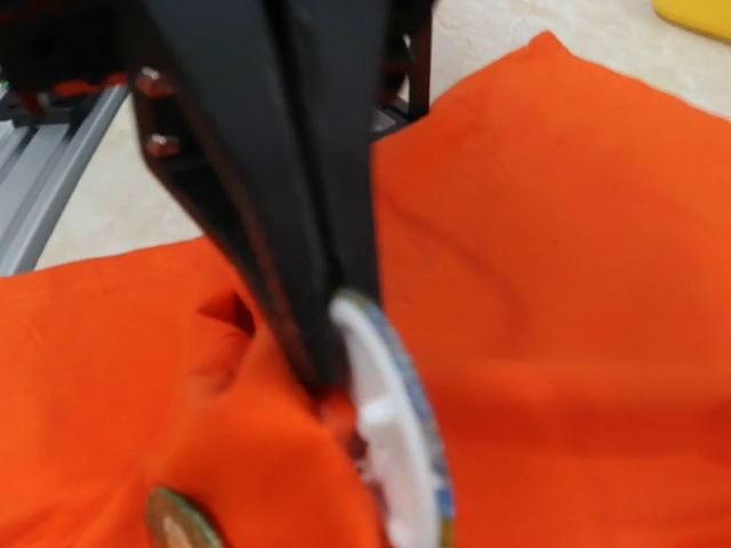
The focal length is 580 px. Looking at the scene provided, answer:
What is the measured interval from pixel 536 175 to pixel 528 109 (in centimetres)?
6.6

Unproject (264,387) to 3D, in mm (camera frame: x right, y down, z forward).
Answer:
(-15, 18, 93)

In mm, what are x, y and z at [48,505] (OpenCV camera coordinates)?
(-103, 76, 171)

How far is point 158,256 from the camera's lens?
0.25m

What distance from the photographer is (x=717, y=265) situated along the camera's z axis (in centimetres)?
24.6

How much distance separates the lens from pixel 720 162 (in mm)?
303

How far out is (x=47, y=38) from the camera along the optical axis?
0.11 m

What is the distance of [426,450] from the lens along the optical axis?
64 mm

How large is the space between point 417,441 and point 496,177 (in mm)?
242

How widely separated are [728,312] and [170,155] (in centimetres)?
23.0

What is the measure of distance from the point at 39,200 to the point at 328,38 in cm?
26.0

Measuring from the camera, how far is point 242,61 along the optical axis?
0.08m

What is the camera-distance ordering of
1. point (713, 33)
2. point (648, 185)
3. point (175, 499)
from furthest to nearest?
1. point (713, 33)
2. point (648, 185)
3. point (175, 499)

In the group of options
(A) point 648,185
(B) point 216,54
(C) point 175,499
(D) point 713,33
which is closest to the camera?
(B) point 216,54

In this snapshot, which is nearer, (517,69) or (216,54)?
(216,54)

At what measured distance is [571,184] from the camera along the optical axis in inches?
11.22

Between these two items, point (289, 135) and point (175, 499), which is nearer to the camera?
point (289, 135)

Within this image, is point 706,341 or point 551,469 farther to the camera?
point 706,341

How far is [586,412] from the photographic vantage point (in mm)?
189

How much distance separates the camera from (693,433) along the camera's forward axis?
18.3 cm

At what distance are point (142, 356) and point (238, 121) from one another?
0.15 metres

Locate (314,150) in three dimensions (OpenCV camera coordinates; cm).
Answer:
(-0.7, -1.9, 8.8)

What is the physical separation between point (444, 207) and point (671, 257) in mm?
108
